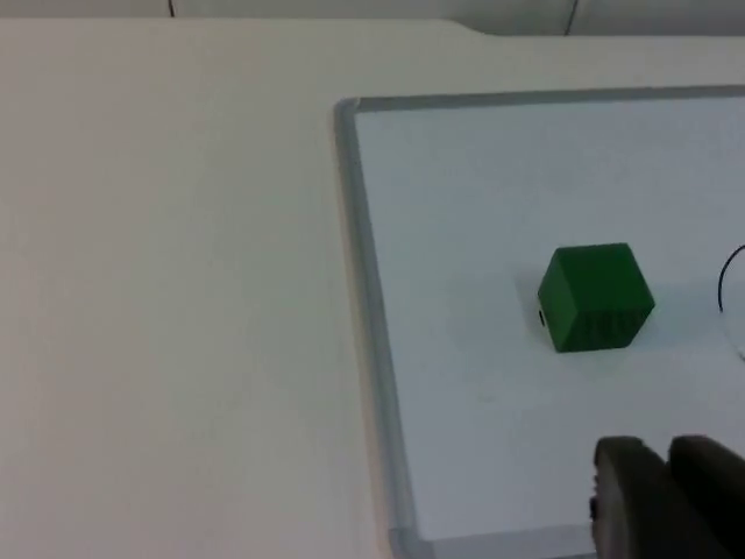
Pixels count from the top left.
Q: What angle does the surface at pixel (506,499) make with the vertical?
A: around 89°
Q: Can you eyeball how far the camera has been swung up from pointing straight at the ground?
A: around 39°
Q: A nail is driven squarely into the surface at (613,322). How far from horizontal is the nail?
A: around 4°
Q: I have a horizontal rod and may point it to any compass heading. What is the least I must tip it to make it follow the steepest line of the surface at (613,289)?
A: around 2°
